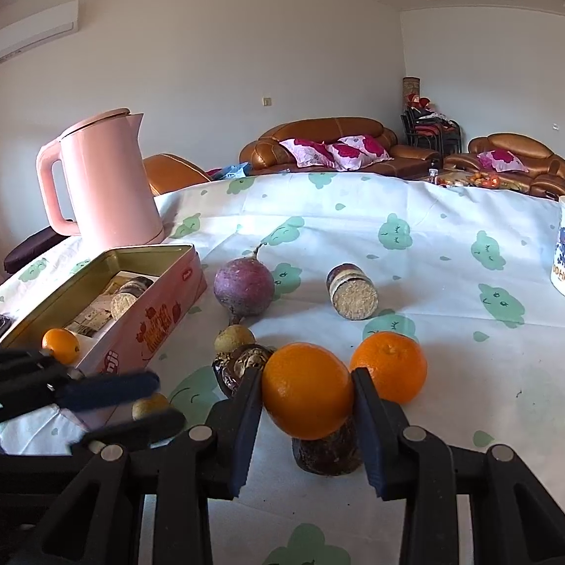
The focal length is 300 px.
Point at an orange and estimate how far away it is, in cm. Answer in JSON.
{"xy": [307, 386], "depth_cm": 10.2}
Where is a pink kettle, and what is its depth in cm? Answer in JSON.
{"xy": [99, 155], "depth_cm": 31.3}
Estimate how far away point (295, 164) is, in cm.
232.9
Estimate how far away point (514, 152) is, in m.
2.571
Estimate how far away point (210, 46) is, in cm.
189.7
